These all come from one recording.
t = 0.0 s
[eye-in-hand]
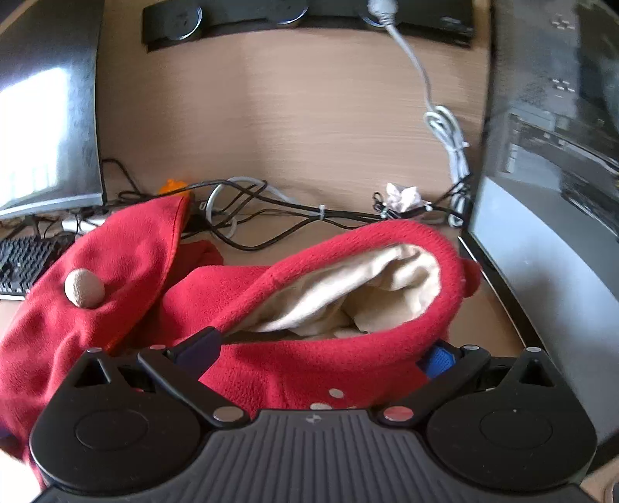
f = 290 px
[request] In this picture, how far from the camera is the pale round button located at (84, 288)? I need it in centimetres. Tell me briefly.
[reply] The camera is 19.9 cm from the pale round button located at (84, 288).
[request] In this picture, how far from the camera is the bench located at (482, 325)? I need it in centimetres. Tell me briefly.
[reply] The camera is 25.2 cm from the bench located at (482, 325).
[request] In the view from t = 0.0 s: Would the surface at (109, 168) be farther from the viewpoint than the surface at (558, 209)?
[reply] Yes
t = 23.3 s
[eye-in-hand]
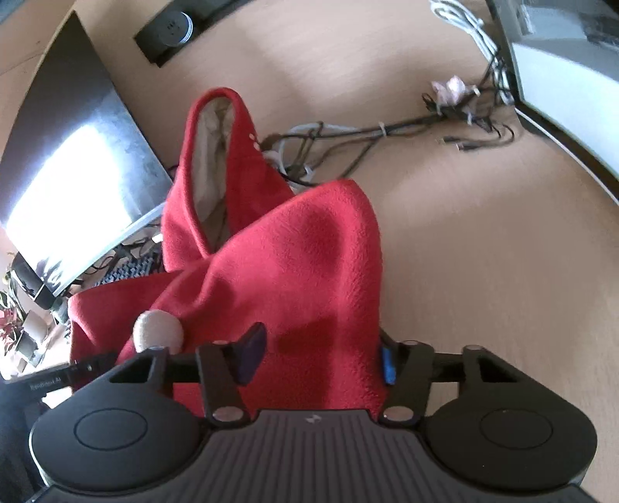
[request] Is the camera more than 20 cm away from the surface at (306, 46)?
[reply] Yes
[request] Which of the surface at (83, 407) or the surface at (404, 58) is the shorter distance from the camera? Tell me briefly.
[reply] The nearer one is the surface at (83, 407).
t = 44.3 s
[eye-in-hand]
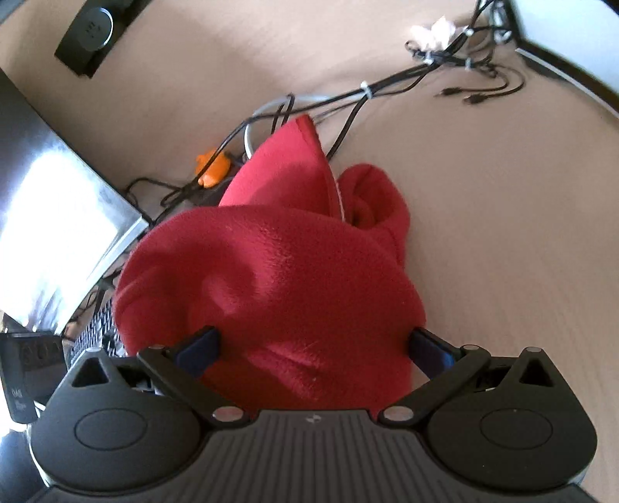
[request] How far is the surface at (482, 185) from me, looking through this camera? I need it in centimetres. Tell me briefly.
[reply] Looks like 20.0 cm.
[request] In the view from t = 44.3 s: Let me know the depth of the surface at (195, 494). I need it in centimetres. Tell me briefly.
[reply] 3.5 cm or so.
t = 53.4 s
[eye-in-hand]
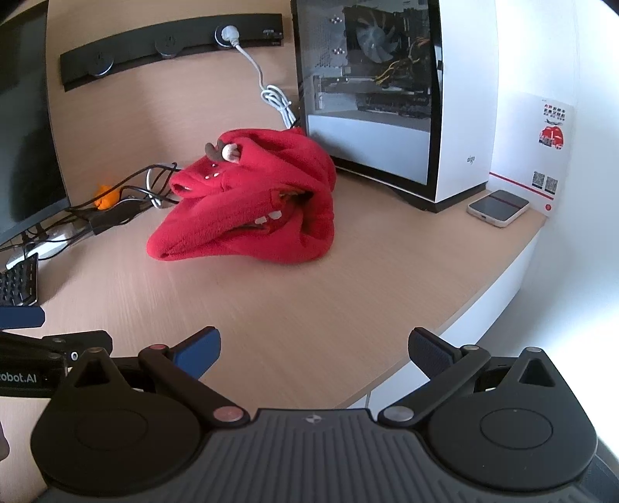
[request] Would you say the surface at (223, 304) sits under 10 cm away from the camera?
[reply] No
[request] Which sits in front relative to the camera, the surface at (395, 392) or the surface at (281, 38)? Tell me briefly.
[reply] the surface at (395, 392)
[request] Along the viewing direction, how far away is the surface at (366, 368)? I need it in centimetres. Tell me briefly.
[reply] Around 22.0 cm.
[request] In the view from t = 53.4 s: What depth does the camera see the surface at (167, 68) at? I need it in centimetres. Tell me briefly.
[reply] It's 42.4 cm away.
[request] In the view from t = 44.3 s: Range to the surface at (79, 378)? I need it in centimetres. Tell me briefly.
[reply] The camera is 6.1 cm from the surface at (79, 378).
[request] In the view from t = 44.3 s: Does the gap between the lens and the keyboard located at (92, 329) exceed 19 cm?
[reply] Yes
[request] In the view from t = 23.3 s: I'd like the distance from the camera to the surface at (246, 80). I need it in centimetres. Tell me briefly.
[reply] Around 37.7 cm.
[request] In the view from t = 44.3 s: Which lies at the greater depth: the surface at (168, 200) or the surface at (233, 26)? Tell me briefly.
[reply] The surface at (168, 200) is further away.
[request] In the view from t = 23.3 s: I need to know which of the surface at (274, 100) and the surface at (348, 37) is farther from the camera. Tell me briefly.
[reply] the surface at (274, 100)
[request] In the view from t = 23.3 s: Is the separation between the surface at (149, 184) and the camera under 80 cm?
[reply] Yes
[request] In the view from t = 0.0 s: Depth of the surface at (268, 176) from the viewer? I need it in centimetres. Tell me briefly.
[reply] Close to 39.9 cm.
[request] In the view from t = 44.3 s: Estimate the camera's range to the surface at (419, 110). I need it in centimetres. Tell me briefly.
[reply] It's about 26.4 cm away.
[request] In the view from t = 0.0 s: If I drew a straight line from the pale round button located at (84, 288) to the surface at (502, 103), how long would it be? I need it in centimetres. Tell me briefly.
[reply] I'd say 44.8 cm.
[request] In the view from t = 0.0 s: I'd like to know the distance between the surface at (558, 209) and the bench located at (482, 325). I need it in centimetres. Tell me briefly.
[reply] approx 13.8 cm
